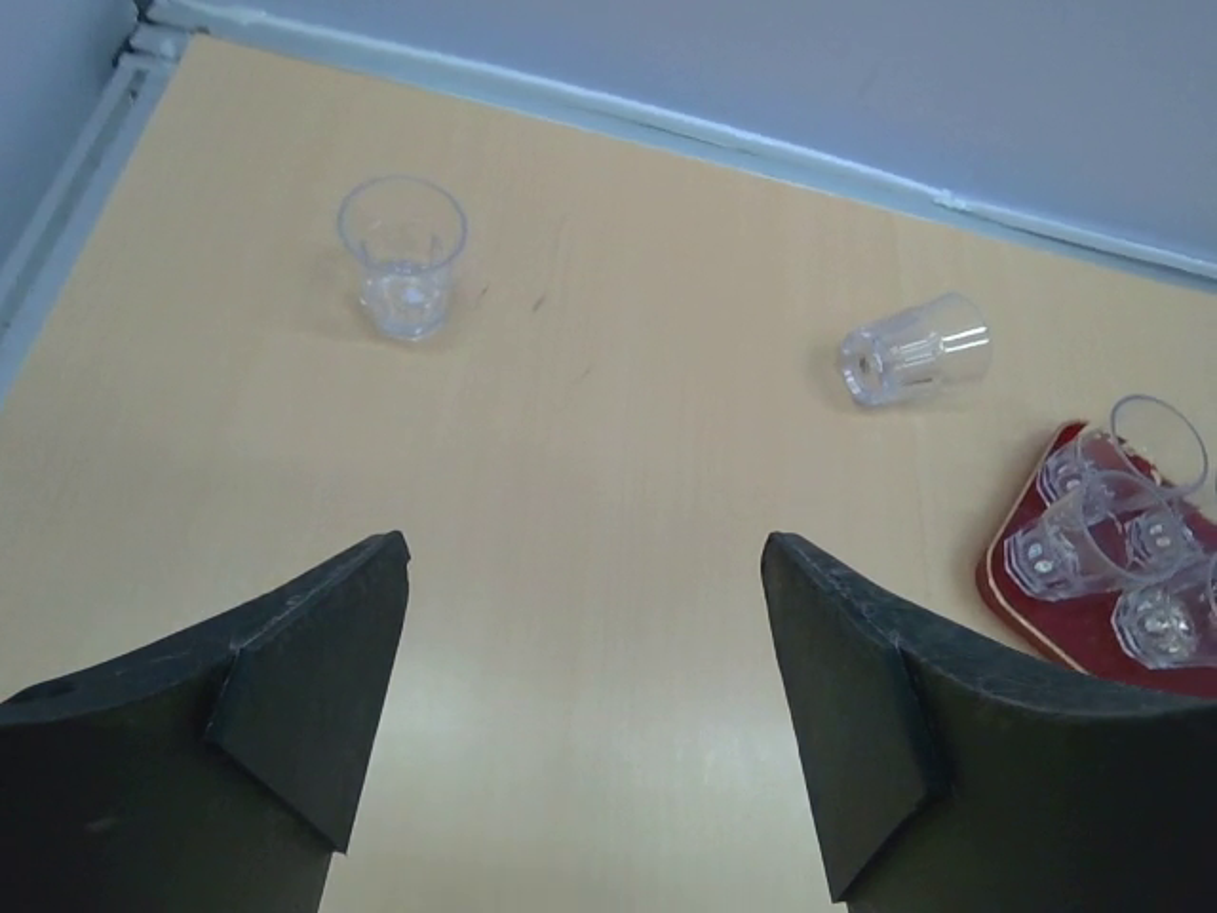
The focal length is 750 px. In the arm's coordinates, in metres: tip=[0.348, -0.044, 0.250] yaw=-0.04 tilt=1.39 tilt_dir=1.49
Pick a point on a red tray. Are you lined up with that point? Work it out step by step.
Red tray: pixel (1071, 632)
Where the gripper would land, going straight down: (495, 732)
Error right in the image ~ 0.336 m
Error up in the image ~ 0.065 m
Image right, in the arm's axes = (cos(yaw), sin(yaw)) = (cos(-0.04), sin(-0.04)) = (0.999, -0.040)
Image up, in the arm's axes = (-sin(yaw), cos(yaw)) = (0.040, 0.999)
Move = error right * image right + error up * image up = 0.336 * (0.999, -0.040) + 0.065 * (0.040, 0.999) = (0.338, 0.051) m
Goal = tip + move = (0.348, -0.044) + (0.338, 0.051) = (0.686, 0.007) m
Distance to move = sqrt(0.338**2 + 0.051**2) = 0.342 m
Lined up (within 0.02 m)? 0.342 >= 0.02, so no
